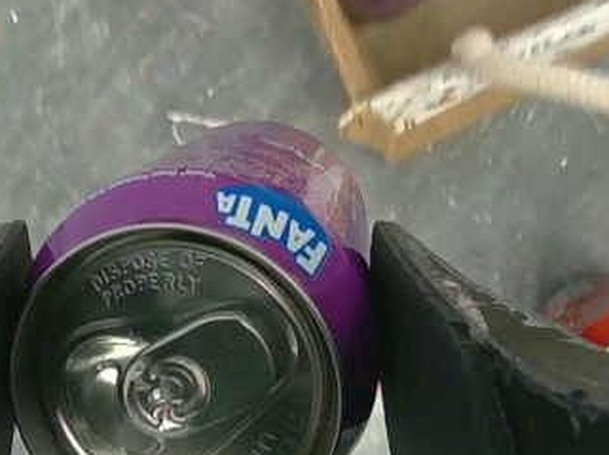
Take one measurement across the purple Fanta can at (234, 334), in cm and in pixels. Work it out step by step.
Physical size ≈ 5.9 cm
Endpoints: (15, 349), (376, 325)
Size in pixels = √((376 - 15)² + (349 - 325)²) = 362 px
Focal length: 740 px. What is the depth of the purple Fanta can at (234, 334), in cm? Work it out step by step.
Distance = focal length · physical size / size in pixels = 740 · 5.9 / 362 = 12.1 cm
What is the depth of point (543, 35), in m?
0.23
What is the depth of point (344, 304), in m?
0.12
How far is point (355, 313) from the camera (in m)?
0.12
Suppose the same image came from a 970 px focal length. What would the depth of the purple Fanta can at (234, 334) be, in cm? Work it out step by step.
Distance = focal length · physical size / size in pixels = 970 · 5.9 / 362 = 15.8 cm
